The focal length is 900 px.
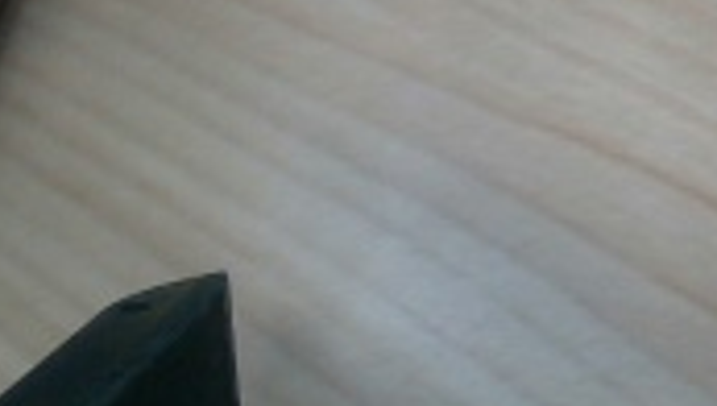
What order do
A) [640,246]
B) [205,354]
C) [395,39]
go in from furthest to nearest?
[395,39] → [640,246] → [205,354]

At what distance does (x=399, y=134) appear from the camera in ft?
0.454

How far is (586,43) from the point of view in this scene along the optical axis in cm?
14.5

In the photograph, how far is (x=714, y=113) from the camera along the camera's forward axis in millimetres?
134

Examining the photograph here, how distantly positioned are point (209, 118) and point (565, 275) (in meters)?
0.060

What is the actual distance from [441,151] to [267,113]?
28 millimetres

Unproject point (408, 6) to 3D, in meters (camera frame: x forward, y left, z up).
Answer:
(0.154, -0.009, 0.033)

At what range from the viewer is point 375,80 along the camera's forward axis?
5.71 inches

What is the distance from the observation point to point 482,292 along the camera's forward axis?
0.121 meters

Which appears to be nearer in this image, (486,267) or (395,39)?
(486,267)

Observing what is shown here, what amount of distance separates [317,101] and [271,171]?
1.5 centimetres

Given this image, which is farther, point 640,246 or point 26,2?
point 26,2

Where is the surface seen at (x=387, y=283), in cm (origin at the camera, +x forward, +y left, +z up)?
(12.4, -0.4, -1.1)

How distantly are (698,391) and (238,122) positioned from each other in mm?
79

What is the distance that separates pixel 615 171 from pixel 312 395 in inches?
2.14

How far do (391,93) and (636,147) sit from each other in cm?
3.9

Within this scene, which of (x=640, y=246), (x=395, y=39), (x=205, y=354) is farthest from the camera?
(x=395, y=39)

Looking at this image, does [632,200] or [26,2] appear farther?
[26,2]

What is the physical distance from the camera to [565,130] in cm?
13.5

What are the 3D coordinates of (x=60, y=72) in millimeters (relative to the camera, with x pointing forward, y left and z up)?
(153, 46, 20)

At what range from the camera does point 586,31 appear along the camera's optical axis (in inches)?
5.76

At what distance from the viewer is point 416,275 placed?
0.124 meters

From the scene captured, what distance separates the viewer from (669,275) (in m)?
0.119
